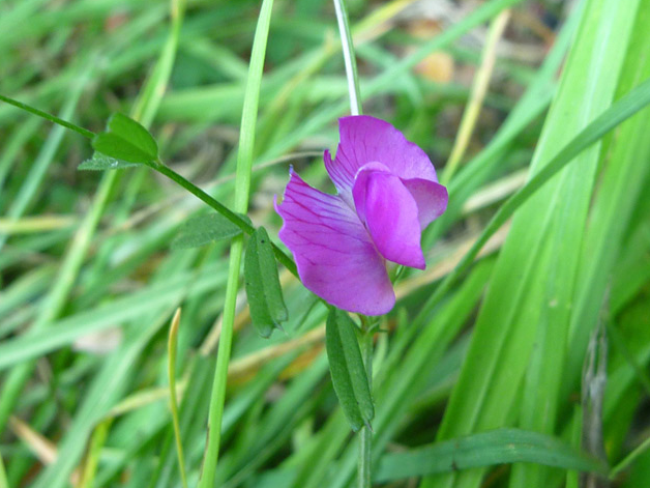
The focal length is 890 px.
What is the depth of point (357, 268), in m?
0.100
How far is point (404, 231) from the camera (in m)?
0.095
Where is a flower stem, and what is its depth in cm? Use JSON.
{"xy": [341, 16], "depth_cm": 10.7}
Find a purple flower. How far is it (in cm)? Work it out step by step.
Position in the image: (362, 216)
Opposite edges: (327, 300), (395, 128)
Size in the image = √((395 - 327)² + (300 - 128)²) = 185 px
Actual size ≈ 2.1 cm
Distance from the camera = focal length · actual size / size in the image = 890 · 2.1 / 185 = 10.1 cm
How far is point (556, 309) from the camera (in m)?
0.133
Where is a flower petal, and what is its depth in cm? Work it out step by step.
Position in the image: (333, 250)
Opposite edges: (286, 187), (381, 314)
Size in the image = √((381 - 286)² + (314 - 187)²) = 159 px
Actual size ≈ 1.8 cm
Distance from the camera = focal length · actual size / size in the image = 890 · 1.8 / 159 = 10.1 cm
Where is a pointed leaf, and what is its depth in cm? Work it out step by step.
Position in the image: (348, 370)
Opposite edges: (333, 308), (361, 427)
Size in the image = √((361 - 333)² + (427 - 308)²) = 122 px
Actual size ≈ 1.4 cm
Distance from the camera = focal length · actual size / size in the image = 890 · 1.4 / 122 = 10.2 cm
